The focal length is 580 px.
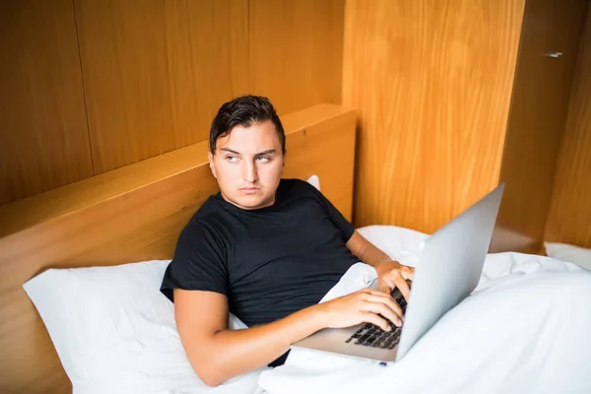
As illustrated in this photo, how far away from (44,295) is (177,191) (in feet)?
1.38

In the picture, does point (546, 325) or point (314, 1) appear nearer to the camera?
point (546, 325)

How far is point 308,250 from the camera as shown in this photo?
4.78ft

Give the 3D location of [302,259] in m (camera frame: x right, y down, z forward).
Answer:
(0.02, 0.15, 1.43)

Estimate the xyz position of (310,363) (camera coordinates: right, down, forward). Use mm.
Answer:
(31, 335, 1156)

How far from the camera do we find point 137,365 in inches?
47.0

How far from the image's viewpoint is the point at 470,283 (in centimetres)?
122

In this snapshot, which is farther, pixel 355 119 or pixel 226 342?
pixel 355 119

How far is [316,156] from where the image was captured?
201 cm

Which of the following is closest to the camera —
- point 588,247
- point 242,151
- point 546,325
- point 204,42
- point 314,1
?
point 546,325

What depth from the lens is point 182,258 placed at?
1249mm

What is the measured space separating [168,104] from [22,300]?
0.69 meters

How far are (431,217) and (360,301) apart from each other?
1170mm

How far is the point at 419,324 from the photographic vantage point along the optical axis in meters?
1.01

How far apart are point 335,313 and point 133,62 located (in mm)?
832

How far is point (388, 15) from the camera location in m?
2.15

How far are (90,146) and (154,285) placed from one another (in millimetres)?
383

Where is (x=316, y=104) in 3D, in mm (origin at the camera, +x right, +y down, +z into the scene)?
(85, -370, 2312)

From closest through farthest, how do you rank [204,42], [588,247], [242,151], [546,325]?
1. [546,325]
2. [242,151]
3. [204,42]
4. [588,247]

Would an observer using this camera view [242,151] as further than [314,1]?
No

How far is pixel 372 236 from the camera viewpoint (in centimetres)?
200

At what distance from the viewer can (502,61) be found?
1.96 metres

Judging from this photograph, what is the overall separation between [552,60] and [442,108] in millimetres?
483
